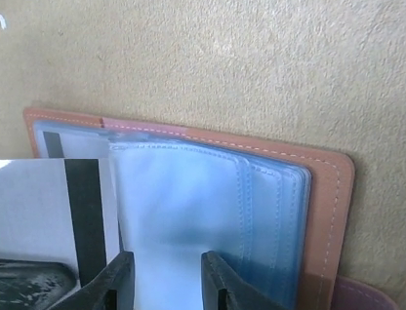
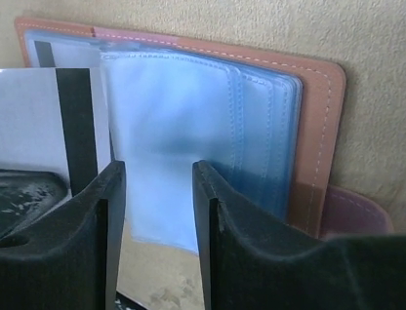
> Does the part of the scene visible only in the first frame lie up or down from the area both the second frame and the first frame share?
up
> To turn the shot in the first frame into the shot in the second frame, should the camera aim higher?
no
